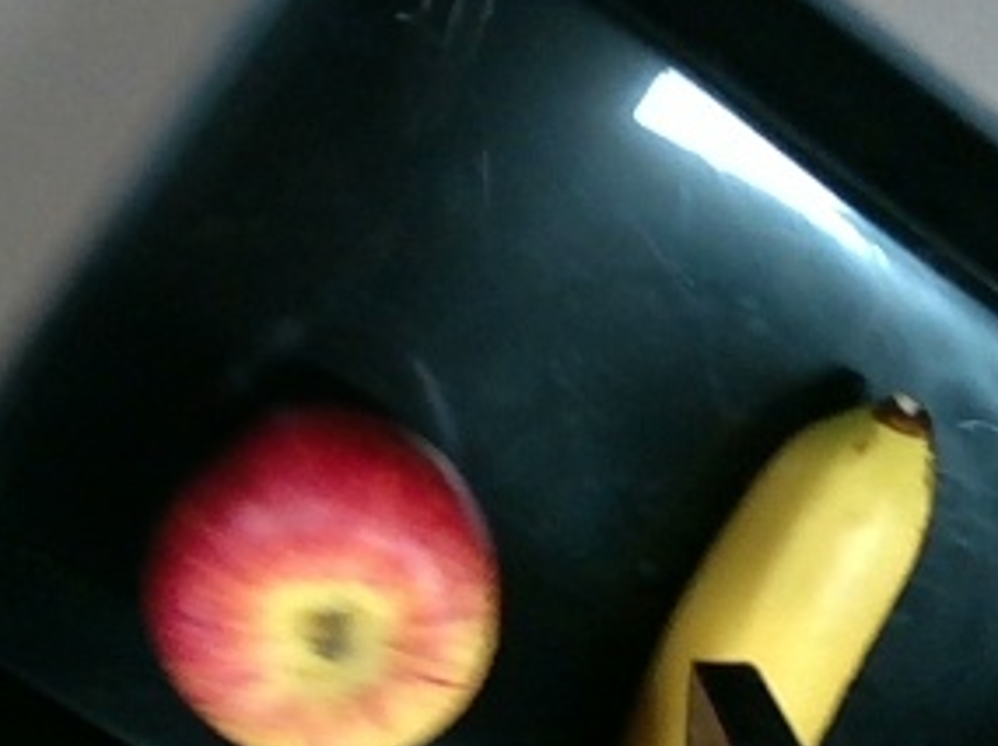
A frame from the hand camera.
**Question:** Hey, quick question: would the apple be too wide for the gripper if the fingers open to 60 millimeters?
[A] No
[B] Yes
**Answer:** B

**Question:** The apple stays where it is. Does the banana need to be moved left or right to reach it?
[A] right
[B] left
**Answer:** B

